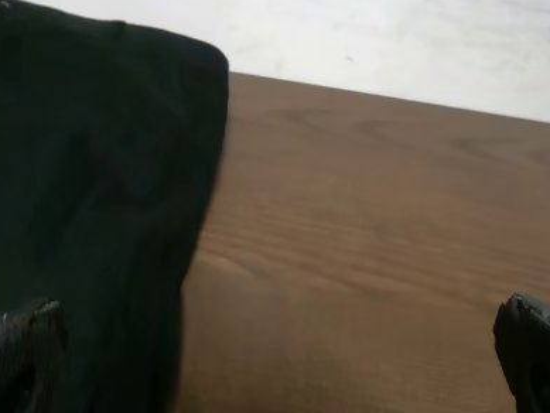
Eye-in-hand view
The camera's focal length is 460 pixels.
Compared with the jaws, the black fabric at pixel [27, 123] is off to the left.
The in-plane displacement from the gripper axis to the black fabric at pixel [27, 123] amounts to 17.1 cm to the left and 4.0 cm down.
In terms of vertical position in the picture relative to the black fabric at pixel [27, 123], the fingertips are further down.
